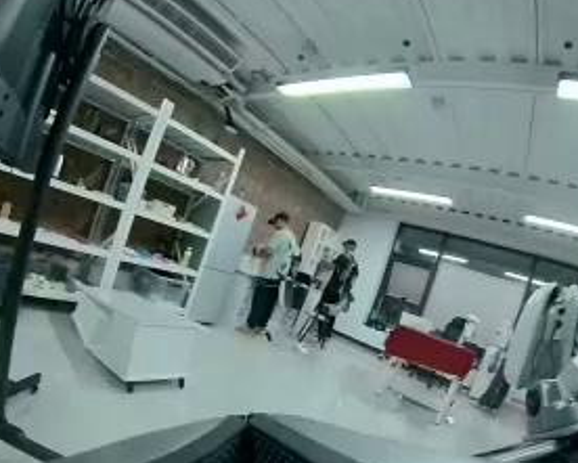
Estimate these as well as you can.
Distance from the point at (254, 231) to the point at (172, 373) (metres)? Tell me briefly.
They're about 3.06 m apart.

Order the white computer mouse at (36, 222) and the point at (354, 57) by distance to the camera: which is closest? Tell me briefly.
I can't spot any white computer mouse.

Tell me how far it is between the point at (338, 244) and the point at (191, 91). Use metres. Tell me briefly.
Roughly 3.92 m in a straight line.

